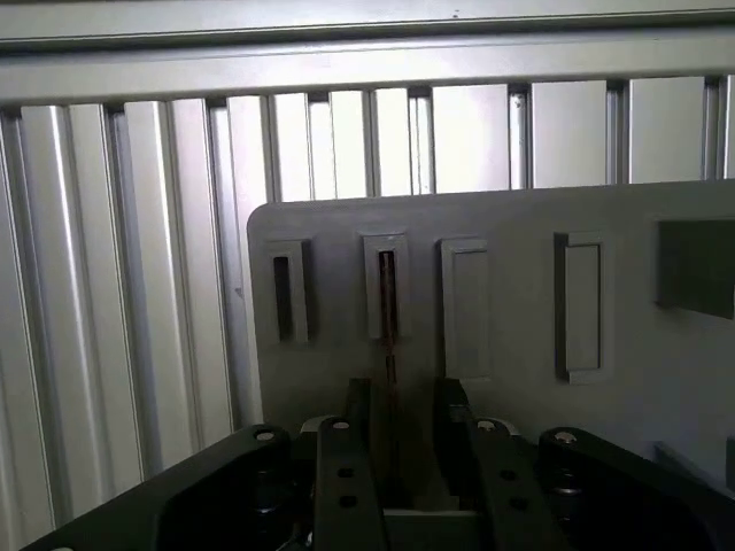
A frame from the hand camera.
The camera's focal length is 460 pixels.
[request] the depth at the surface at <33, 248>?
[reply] 7.1 inches
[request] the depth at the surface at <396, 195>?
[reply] 6.8 inches
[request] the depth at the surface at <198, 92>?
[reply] 6.9 inches
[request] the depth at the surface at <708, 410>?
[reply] 7.3 inches
